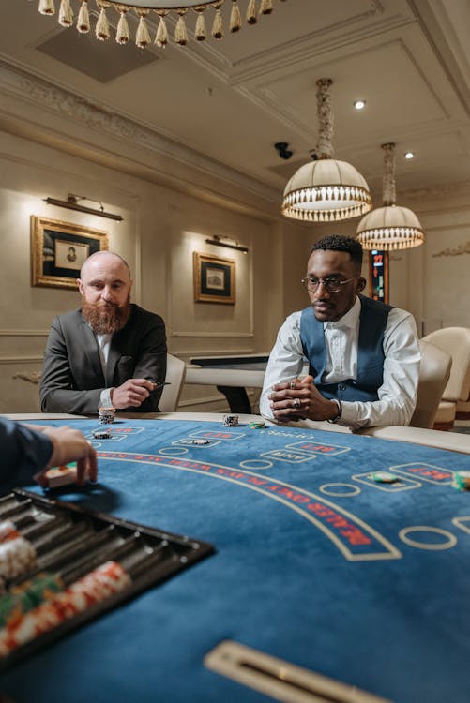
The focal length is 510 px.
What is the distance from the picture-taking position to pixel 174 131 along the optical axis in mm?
5188

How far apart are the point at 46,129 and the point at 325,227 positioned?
485 centimetres

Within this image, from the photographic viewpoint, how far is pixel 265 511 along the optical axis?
0.90 m

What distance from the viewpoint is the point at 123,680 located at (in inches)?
18.5

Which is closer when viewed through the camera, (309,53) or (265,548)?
(265,548)

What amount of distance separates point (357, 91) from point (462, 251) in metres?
3.51

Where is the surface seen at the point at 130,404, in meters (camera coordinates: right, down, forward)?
(-0.39, 0.20, 1.94)

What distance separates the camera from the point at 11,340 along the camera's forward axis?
173 inches

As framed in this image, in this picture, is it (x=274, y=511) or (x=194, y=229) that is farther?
(x=194, y=229)

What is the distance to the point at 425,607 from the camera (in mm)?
594

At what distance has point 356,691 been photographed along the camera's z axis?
46 centimetres

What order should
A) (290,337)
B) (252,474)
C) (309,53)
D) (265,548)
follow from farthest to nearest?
(309,53)
(290,337)
(252,474)
(265,548)

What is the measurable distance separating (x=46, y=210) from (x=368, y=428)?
3922mm

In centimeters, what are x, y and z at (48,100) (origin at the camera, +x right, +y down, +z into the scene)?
(-155, -208, 425)

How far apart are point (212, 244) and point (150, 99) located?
2240 millimetres

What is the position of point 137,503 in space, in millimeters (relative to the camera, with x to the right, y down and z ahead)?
(-179, 279, 937)

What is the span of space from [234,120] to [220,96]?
20.5 inches

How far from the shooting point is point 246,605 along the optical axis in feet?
1.95

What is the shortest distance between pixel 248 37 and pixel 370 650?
12.9 feet

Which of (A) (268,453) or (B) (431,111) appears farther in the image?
(B) (431,111)

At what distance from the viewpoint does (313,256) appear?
221 cm

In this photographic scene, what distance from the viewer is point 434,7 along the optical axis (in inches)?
127

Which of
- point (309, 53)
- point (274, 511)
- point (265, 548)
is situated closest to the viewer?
point (265, 548)
